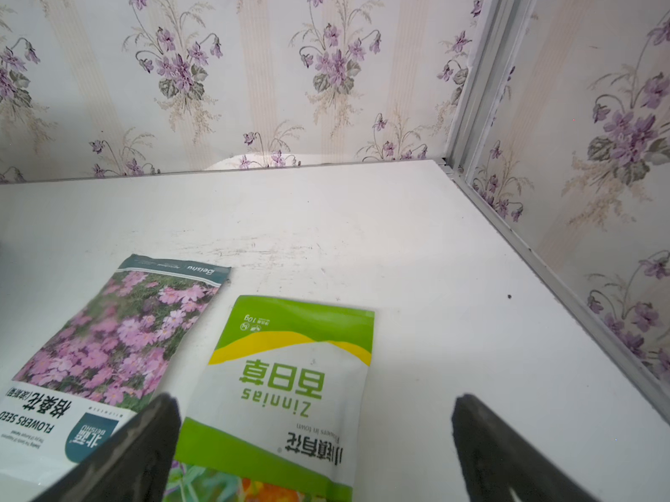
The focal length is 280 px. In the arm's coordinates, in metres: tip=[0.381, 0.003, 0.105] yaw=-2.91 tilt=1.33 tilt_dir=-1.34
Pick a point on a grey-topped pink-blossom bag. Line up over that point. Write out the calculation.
Grey-topped pink-blossom bag: at (112, 342)
Spot straight below the gripper: (311, 484)
Offset right in the picture ≈ -0.152 m
Offset up in the picture ≈ 0.080 m
Picture right, in the arm's axes = (cos(yaw), sin(yaw)) = (cos(-2.91), sin(-2.91)) = (-0.973, -0.230)
Picture up, in the arm's axes = (-sin(yaw), cos(yaw)) = (0.230, -0.973)
Move = offset right * picture right + offset up * picture up = -0.152 * (-0.973, -0.230) + 0.080 * (0.230, -0.973) = (0.166, -0.043) m
New position = tip + move = (0.381, 0.003) + (0.166, -0.043) = (0.547, -0.040) m
Distance to move = sqrt(0.166^2 + (-0.043)^2) = 0.171 m
Already lined up (within 0.02 m)? 0.171 >= 0.02, so no
